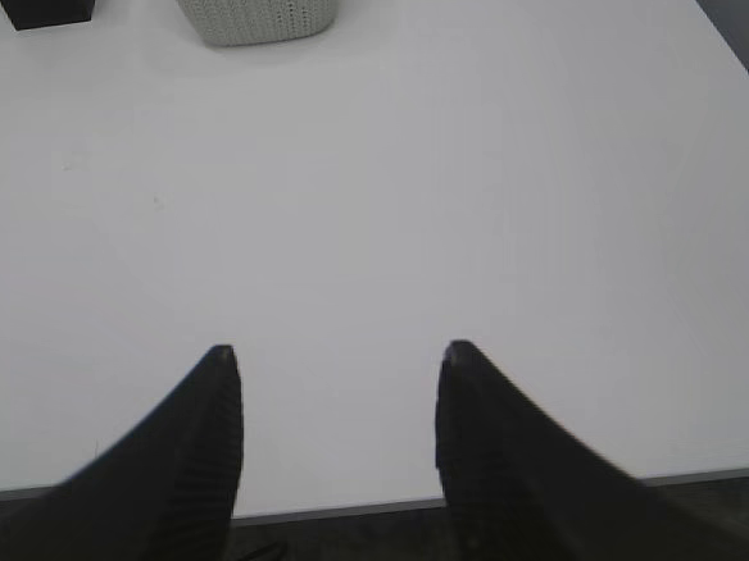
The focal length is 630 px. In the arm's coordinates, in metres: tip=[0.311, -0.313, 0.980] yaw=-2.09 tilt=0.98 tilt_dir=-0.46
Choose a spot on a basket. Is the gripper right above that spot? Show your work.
Basket: at (237, 3)
Going straight down, the gripper lands at: (369, 518)
Gap right in the picture ≈ -0.090 m
Gap up in the picture ≈ 0.378 m
Picture right, in the arm's axes = (cos(yaw), sin(yaw)) = (cos(-2.09), sin(-2.09)) = (-0.496, -0.868)
Picture up, in the arm's axes = (-sin(yaw), cos(yaw)) = (0.868, -0.496)
Move = gap right · picture right + gap up · picture up = -0.090 · (-0.496, -0.868) + 0.378 · (0.868, -0.496) = (0.373, -0.109) m
New position = tip + move = (0.311, -0.313) + (0.373, -0.109) = (0.684, -0.422) m
Length of the move = √(0.373² + (-0.109)²) = 0.389 m
Lined up (within 0.02 m)? 0.389 ≥ 0.02, so no
